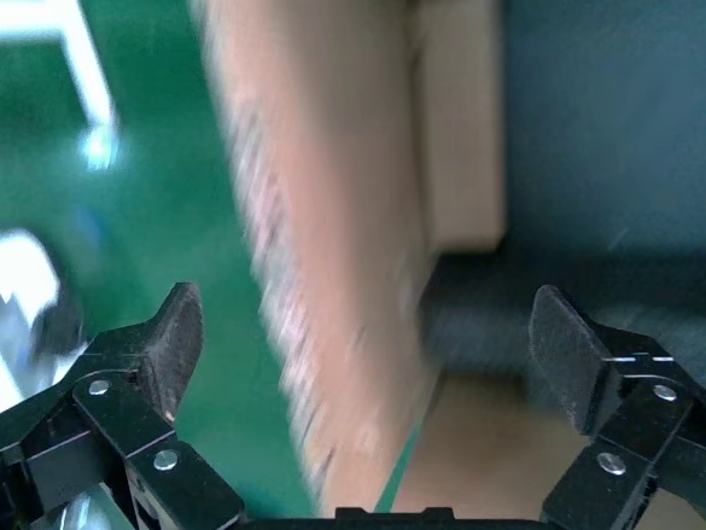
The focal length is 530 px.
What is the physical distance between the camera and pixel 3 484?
8.5 centimetres

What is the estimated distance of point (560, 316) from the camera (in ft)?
0.476

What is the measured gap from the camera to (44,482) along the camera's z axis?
9.5 centimetres

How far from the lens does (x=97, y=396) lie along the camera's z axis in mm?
101

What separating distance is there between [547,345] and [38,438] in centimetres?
12.9

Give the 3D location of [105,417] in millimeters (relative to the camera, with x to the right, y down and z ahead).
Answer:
(-46, 28, 96)

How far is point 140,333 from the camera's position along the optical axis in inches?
5.00

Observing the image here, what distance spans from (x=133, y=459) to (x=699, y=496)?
0.106 meters

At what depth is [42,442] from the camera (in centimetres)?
9.6

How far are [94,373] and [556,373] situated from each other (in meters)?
0.118

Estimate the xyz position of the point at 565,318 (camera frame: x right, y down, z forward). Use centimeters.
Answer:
(5.7, 1.4, 14.2)

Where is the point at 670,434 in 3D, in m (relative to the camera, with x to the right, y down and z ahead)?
(0.056, 0.030, 0.094)

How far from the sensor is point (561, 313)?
5.66 inches

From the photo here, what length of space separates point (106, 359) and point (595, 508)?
0.329 ft

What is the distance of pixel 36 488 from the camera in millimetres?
95

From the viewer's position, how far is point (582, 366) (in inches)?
5.18
